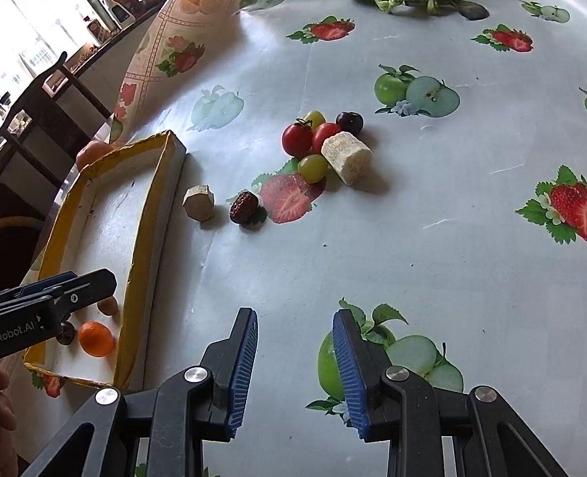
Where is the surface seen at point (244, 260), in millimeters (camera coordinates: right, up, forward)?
(-40, -18, 247)

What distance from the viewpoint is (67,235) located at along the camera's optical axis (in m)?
0.336

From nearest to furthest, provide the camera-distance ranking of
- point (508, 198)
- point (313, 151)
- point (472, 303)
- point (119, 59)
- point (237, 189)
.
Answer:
point (472, 303) < point (508, 198) < point (313, 151) < point (237, 189) < point (119, 59)

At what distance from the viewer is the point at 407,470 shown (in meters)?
0.045

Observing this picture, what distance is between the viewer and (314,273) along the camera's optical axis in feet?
0.716

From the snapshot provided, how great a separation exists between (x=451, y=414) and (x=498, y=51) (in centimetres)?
39.7

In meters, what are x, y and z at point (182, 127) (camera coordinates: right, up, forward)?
(-0.157, 0.157, 0.388)

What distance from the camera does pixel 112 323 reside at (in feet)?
0.842

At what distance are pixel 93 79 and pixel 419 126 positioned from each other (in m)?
1.358

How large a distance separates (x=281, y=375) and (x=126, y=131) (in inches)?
18.65

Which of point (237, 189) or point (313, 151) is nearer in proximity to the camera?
point (313, 151)

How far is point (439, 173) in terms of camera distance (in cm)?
22.3

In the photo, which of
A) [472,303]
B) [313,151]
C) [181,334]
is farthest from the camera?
[313,151]

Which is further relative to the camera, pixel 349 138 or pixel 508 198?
pixel 349 138

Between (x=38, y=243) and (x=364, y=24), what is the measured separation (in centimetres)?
75.8

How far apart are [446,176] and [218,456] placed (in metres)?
0.270

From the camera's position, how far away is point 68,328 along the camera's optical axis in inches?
10.25

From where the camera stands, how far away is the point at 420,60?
0.285 metres

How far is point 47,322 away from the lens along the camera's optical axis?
0.103m

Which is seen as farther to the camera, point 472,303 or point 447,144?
point 447,144

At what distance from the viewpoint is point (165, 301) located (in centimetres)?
25.2

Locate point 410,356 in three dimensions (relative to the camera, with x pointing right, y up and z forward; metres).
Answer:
(0.070, -0.071, 0.162)

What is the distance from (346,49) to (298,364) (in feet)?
1.156
